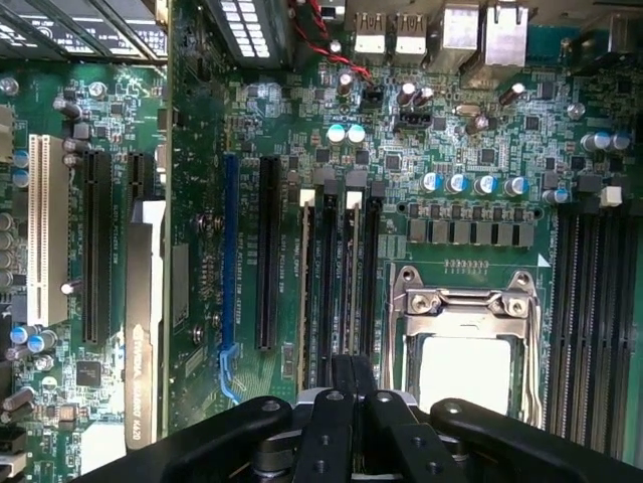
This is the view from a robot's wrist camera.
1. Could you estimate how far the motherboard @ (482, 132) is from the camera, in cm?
Somewhere near 18.9 centimetres.
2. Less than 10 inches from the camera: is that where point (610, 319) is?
Yes
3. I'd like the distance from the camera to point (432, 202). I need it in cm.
About 19.0 centimetres from the camera.
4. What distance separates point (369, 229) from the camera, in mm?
Looks like 188 millimetres.
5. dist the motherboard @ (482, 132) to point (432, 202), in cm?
It's about 4.2 centimetres.
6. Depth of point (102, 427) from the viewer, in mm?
188 millimetres, roughly.
